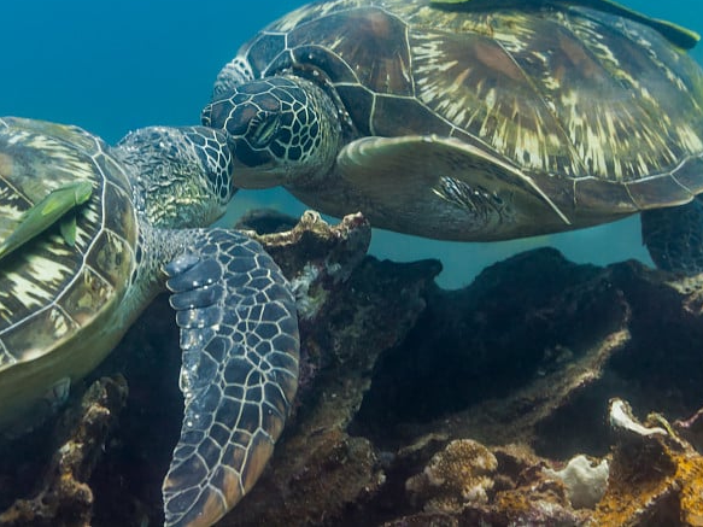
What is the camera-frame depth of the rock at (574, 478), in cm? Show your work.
Edge pixels: (546, 472), (609, 472)
Physical size across the view ≈ 7.4 cm
Size in pixels = 609 - 546 = 63 px
Focal length ≈ 780 px
Distance = focal length · physical size / size in pixels = 780 · 7.4 / 63 = 91.6 cm
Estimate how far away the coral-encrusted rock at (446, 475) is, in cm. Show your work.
Edge pixels: (405, 482), (494, 482)
Physical size across the view ≈ 10.7 cm
Size in pixels = 494 - 405 = 89 px
Distance = focal length · physical size / size in pixels = 780 · 10.7 / 89 = 93.8 cm
